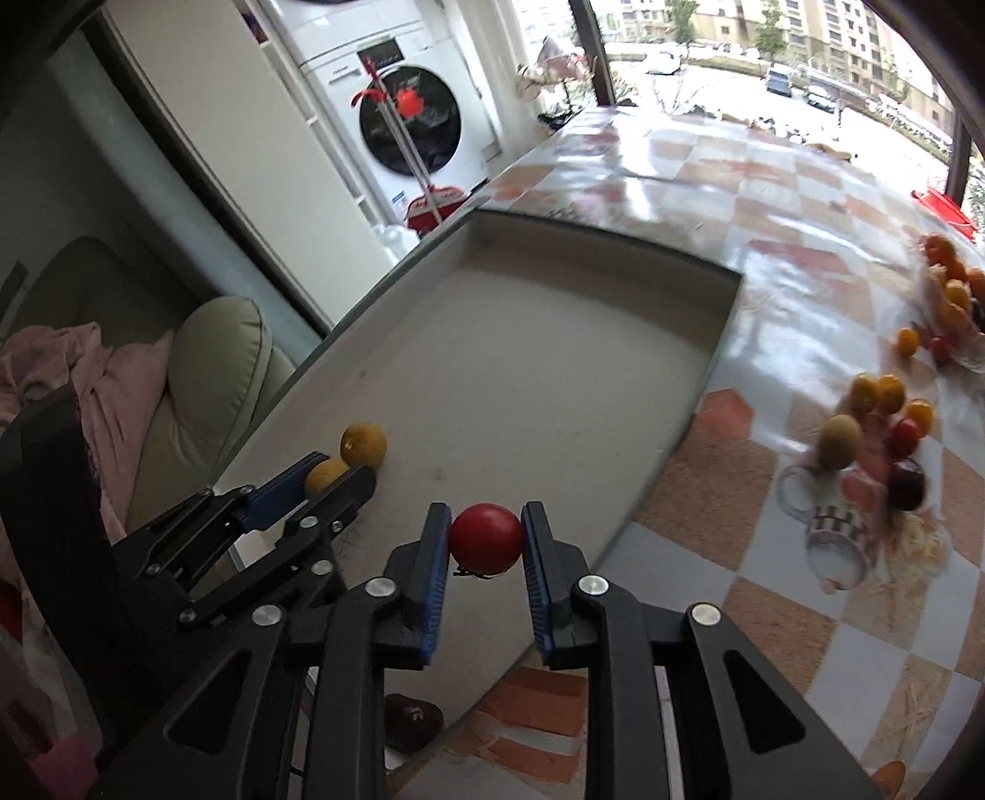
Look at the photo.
Input: Is it correct to say that the red fruit located at (x=487, y=532) sits farther from the camera than the yellow fruit located at (x=364, y=440)?
Output: no
Input: Would the red fruit located at (x=487, y=532) lead if the yellow fruit located at (x=364, y=440) and the red fruit located at (x=487, y=532) got reeled in toward the camera together?
Output: yes
